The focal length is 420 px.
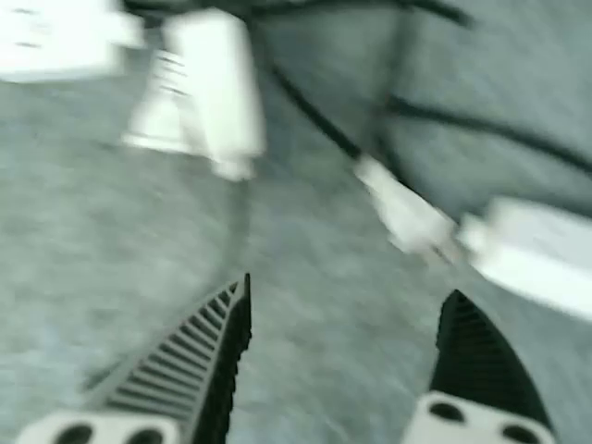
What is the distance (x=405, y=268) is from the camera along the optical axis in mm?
156

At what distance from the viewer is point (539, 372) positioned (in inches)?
6.24

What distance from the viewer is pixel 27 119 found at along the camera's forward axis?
0.528 ft

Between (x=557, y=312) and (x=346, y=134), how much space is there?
0.337 ft

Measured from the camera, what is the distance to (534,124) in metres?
0.148

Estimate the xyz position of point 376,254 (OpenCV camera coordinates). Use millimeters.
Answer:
(34, 14, 156)

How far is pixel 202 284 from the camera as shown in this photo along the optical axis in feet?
0.534

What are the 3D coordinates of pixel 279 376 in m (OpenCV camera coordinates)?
(-0.003, 0.062, 0.165)

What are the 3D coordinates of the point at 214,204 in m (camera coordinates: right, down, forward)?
(-0.027, -0.005, 0.159)

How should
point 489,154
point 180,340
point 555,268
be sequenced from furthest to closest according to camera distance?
point 489,154 → point 555,268 → point 180,340

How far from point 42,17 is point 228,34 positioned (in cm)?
6.7

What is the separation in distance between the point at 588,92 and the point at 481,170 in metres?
0.043

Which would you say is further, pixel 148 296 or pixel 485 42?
pixel 148 296

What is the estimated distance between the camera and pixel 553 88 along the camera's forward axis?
144mm

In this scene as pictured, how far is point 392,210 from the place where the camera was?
151 mm

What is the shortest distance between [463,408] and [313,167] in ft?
0.325

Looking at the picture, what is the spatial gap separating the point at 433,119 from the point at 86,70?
12.5cm

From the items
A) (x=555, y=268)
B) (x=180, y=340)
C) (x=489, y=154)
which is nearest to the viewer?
(x=180, y=340)

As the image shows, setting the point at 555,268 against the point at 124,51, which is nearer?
the point at 555,268

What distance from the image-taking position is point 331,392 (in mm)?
164

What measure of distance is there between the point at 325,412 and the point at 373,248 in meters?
0.067

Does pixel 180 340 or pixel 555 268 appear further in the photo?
pixel 555 268

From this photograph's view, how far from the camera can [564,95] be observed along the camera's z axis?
0.145 metres
